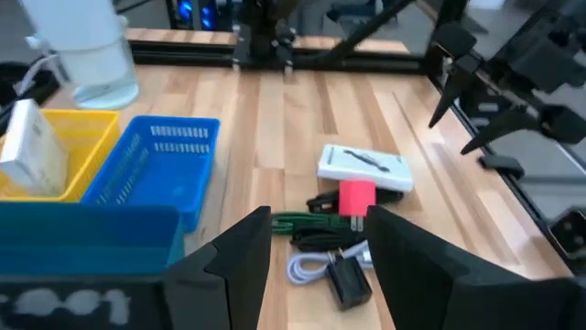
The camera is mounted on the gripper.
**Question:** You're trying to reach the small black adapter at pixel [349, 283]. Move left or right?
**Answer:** Right.

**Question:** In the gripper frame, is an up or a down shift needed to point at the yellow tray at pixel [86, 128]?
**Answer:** Down.

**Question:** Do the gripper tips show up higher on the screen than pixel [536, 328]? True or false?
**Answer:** True.

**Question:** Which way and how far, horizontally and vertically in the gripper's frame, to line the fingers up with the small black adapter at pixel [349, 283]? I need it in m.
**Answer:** Right 0.040 m, down 0.138 m.

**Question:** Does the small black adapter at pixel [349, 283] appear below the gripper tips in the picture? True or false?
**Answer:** True.

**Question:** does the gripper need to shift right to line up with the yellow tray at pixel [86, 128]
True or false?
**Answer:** False.

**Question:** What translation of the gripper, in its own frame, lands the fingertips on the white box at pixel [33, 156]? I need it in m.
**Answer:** Left 0.288 m, down 0.039 m, forward 0.199 m.

